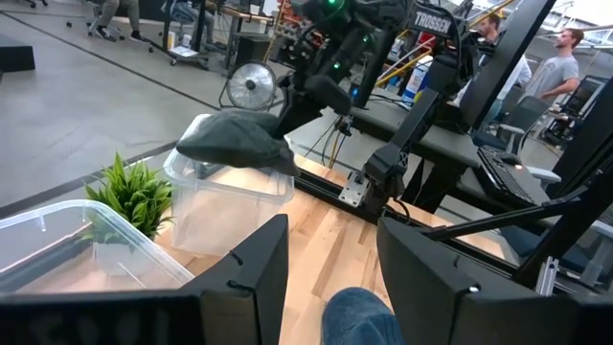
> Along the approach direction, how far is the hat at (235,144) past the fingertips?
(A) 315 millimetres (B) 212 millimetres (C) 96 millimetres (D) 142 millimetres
A
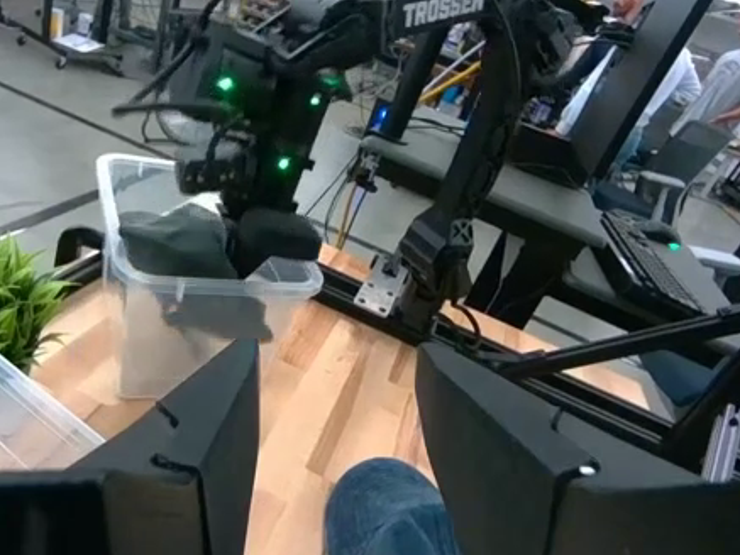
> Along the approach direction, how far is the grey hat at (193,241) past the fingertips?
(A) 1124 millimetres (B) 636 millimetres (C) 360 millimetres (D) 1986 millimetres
C
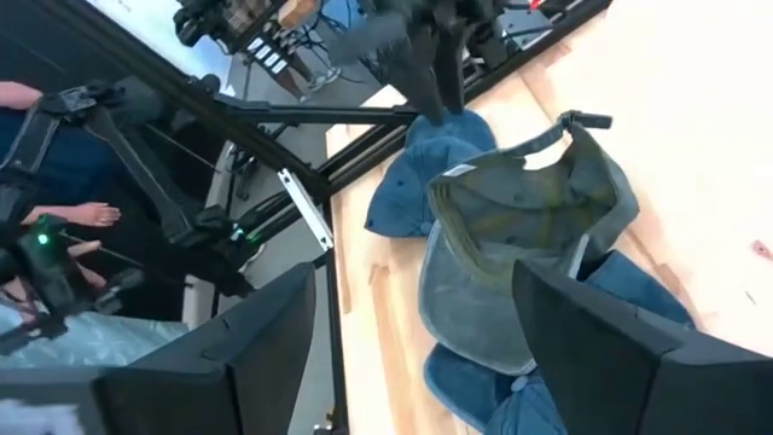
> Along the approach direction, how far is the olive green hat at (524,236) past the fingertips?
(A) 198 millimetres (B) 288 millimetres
B
